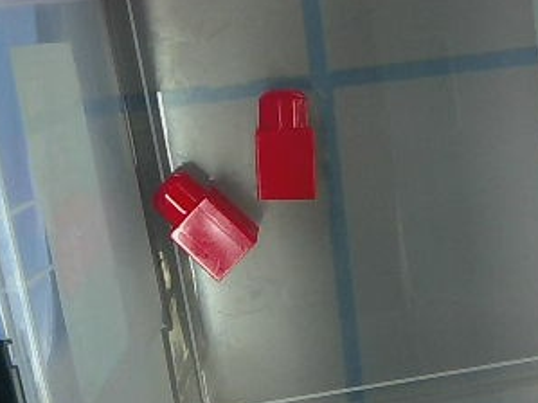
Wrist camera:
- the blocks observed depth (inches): 17
